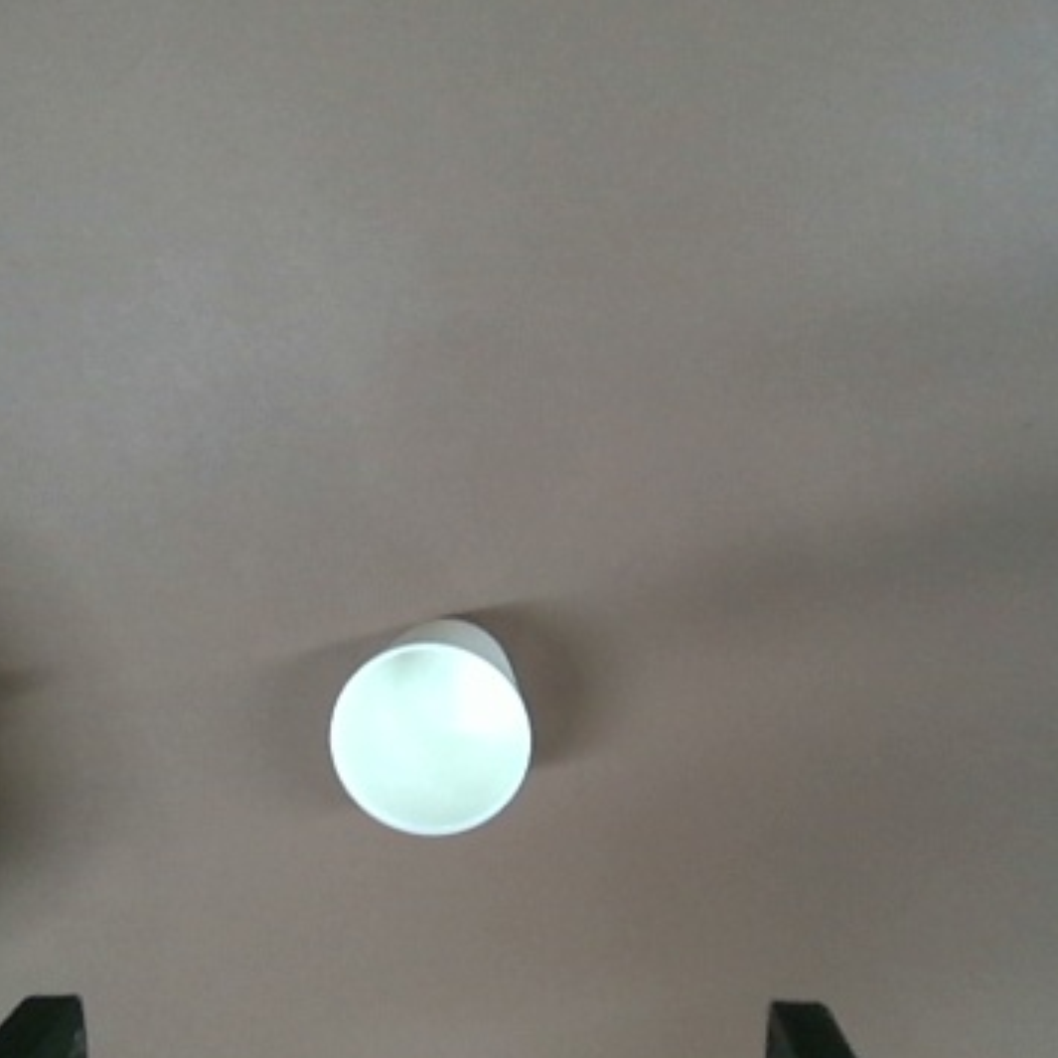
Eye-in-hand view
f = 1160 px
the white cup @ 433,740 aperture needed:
0.076 metres.
